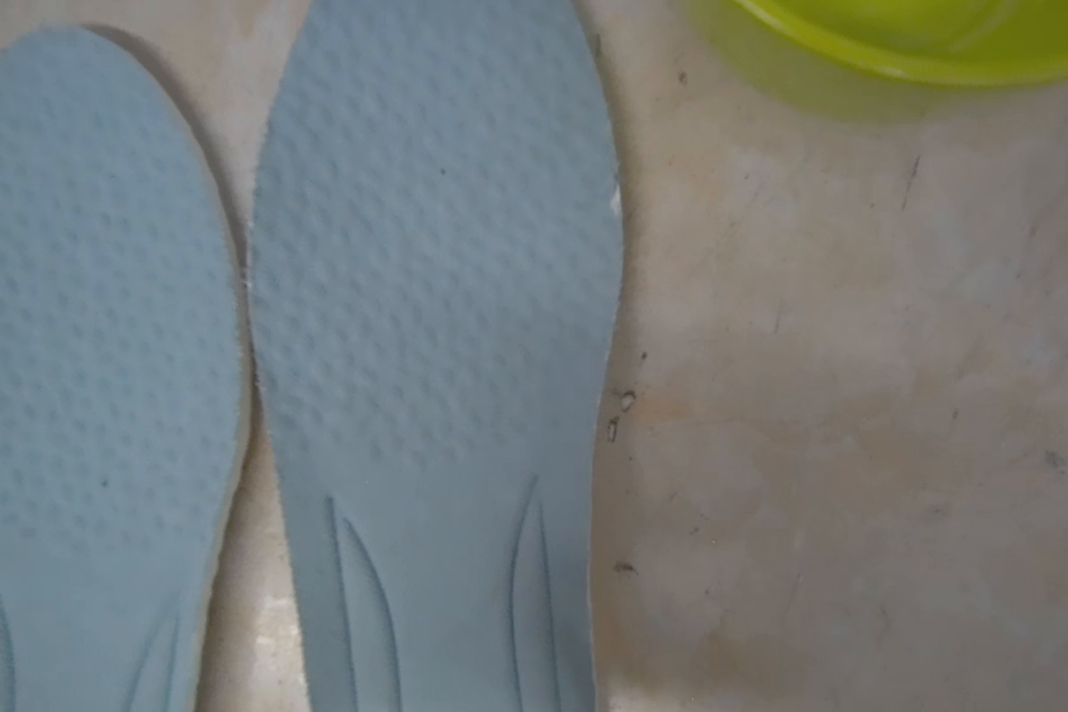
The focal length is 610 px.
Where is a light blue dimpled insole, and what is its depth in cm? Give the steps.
Pixel: (438, 222)
Edges: (265, 409), (596, 409)
Apparent span = 596 - 265 = 331 px
Real span ≈ 7.4 cm
Distance = focal length · real span / apparent span = 610 · 7.4 / 331 = 13.6 cm
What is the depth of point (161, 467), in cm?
13.7
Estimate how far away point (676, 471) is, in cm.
13.5
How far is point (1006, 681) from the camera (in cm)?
13.3
